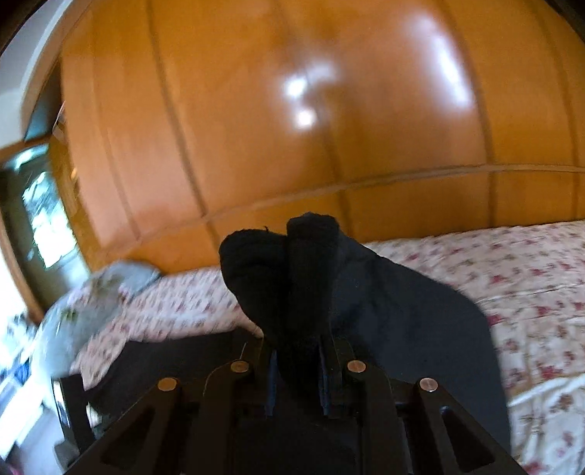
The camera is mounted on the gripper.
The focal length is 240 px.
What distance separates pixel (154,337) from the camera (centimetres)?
43.6

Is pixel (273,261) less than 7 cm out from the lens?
No.

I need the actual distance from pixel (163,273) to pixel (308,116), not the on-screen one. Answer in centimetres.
77.6

